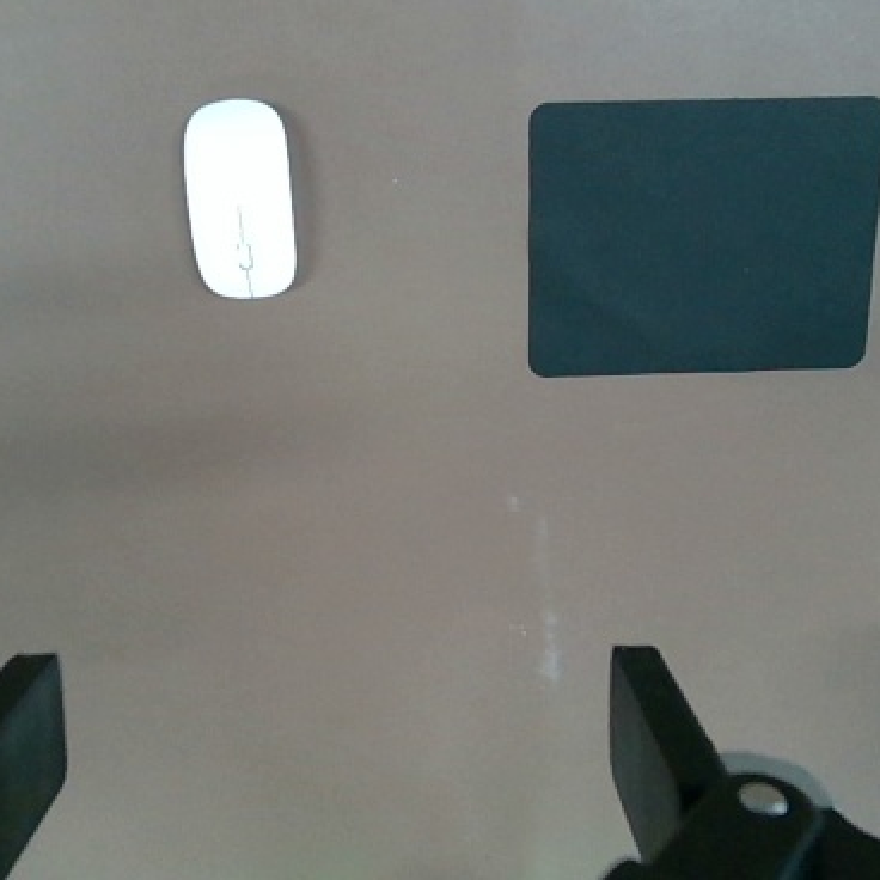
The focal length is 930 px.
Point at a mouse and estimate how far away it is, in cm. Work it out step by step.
Position in the image: (235, 137)
Opposite edges: (229, 99), (249, 296)
Size in the image = sqrt((249 - 229)^2 + (296 - 99)^2) = 198 px
Actual size: about 11.3 cm
Depth = focal length * actual size / size in the image = 930 * 11.3 / 198 = 53.1 cm
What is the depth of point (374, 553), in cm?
59.0
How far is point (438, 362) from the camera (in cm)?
56.1
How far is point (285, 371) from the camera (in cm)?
56.1
